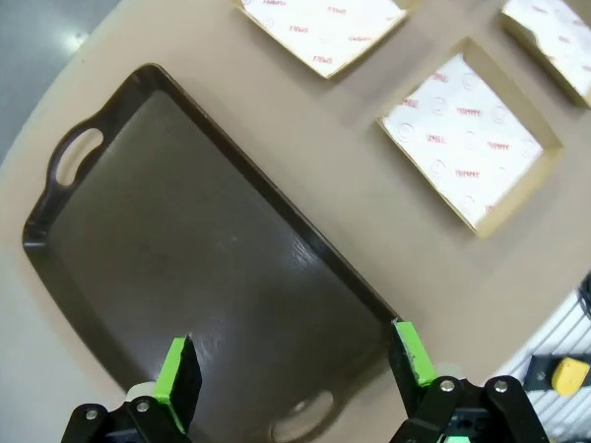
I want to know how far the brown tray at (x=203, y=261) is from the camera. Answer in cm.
34.6
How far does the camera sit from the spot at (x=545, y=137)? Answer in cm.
29.4
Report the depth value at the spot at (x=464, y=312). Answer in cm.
31.4
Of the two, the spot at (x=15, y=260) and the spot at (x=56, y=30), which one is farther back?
spot at (x=56, y=30)
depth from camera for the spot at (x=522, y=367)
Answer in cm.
43.4
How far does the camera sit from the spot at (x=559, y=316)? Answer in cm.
43.2
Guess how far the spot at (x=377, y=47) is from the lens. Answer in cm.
32.1
